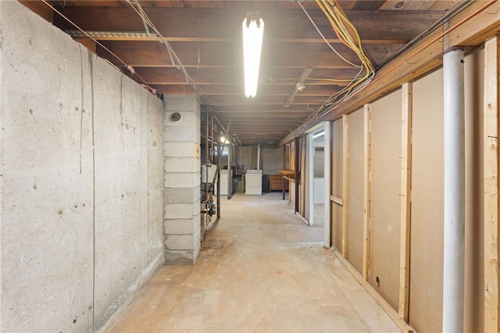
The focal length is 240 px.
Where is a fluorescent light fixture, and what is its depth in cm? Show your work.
Location: (251, 51)
Edges: (250, 96), (253, 12)
Span in pixels = √((253 - 250)² + (96 - 12)²) = 84 px
Actual span ≈ 59.2 cm
Distance from the camera = focal length × actual span / span in pixels = 240 × 59.2 / 84 = 169.1 cm
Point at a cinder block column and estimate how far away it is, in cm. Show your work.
Location: (182, 179)
Edges: (182, 96), (182, 263)
Span in pixels = 263 - 96 = 167 px
Actual span ≈ 219.0 cm
Distance from the camera = focal length × actual span / span in pixels = 240 × 219.0 / 167 = 314.7 cm
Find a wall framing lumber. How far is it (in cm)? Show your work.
Location: (405, 199)
Edges: (403, 319), (410, 82)
Span in pixels = √((410 - 403)² + (319 - 82)²) = 237 px
Actual span ≈ 204.1 cm
Distance from the camera = focal length × actual span / span in pixels = 240 × 204.1 / 237 = 206.7 cm
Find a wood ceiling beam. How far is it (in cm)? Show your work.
Location: (235, 17)
Edges: (54, 17), (435, 20)
Span in pixels = √((435 - 54)² + (20 - 17)²) = 381 px
Actual span ≈ 293.2 cm
Distance from the camera = focal length × actual span / span in pixels = 240 × 293.2 / 381 = 184.7 cm
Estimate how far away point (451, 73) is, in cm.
158.8
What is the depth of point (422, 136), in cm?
195.1
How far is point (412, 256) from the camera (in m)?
2.06
